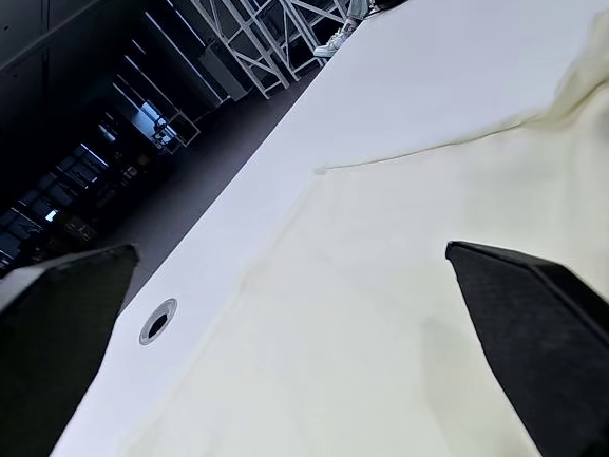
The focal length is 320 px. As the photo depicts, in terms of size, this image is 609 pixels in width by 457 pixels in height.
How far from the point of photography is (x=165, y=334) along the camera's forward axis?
1.217 ft

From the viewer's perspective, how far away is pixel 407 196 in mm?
256

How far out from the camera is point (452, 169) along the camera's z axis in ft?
0.801

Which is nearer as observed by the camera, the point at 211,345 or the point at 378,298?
the point at 378,298

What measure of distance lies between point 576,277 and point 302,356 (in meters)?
0.174

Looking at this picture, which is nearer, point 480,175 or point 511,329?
point 511,329

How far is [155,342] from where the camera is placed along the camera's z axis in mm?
369

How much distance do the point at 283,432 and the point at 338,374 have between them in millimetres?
44

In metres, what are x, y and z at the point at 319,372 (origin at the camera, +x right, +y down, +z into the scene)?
(0.009, 0.087, 0.188)

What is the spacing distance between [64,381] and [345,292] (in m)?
0.177

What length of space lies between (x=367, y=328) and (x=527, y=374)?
0.129 metres

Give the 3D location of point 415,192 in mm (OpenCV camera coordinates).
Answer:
(89, -29, 255)

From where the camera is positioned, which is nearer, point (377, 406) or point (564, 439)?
point (564, 439)

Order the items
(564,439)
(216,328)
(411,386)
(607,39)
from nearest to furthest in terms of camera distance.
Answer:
1. (564,439)
2. (411,386)
3. (607,39)
4. (216,328)

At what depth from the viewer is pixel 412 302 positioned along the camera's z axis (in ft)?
0.591

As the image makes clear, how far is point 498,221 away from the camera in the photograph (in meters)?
0.183

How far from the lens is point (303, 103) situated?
74.3 centimetres

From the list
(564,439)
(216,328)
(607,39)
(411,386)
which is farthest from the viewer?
(216,328)

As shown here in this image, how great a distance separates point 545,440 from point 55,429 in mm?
94

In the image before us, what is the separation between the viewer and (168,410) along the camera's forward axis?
25.8 centimetres

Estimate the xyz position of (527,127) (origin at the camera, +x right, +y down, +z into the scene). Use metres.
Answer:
(0.155, -0.070, 0.222)

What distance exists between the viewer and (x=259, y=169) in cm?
61.4

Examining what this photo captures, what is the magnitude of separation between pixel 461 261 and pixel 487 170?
0.528 feet
